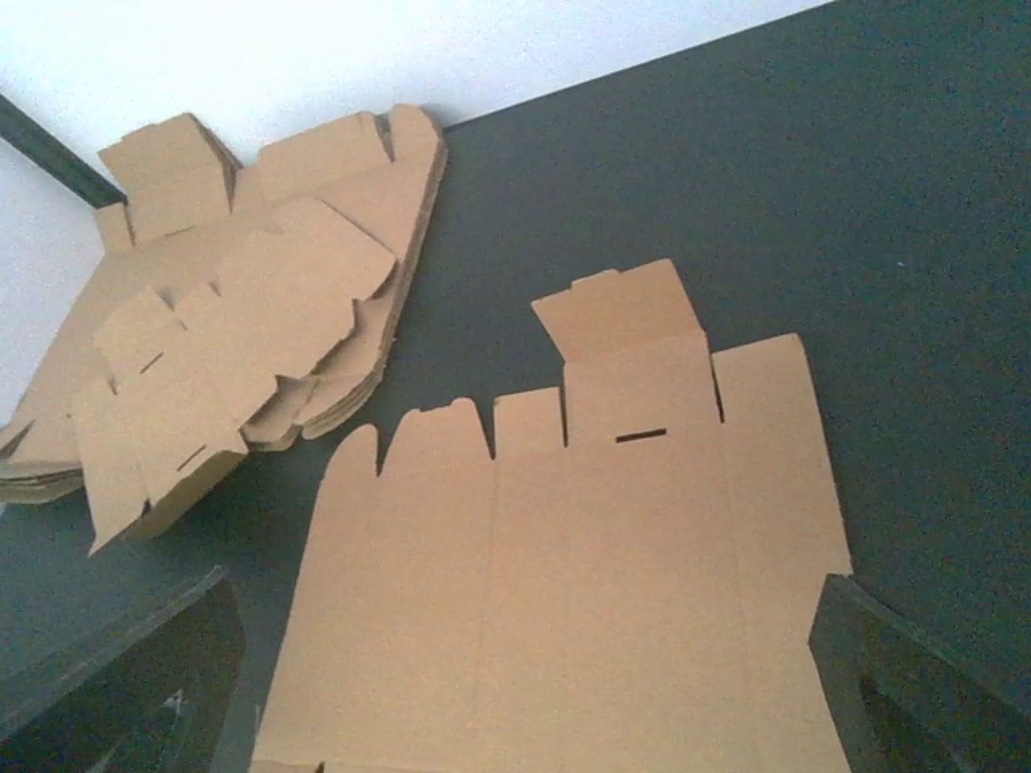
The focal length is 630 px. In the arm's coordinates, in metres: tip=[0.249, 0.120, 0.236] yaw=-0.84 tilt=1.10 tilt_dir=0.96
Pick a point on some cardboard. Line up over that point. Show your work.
Cardboard: at (588, 604)
Going straight down, the gripper lands at: (746, 741)
Error right in the picture ≈ -0.067 m
Error up in the picture ≈ 0.065 m
Picture right, in the arm's axes = (cos(yaw), sin(yaw)) = (cos(-0.84), sin(-0.84)) = (0.667, -0.745)
Picture up, in the arm's axes = (-sin(yaw), cos(yaw)) = (0.745, 0.667)
Move = error right * picture right + error up * picture up = -0.067 * (0.667, -0.745) + 0.065 * (0.745, 0.667) = (0.004, 0.093) m
New position = tip + move = (0.249, 0.120) + (0.004, 0.093) = (0.253, 0.213) m
Length of the move = sqrt(0.004^2 + 0.093^2) = 0.093 m
Already lined up (within 0.02 m)? 0.093 >= 0.02, so no
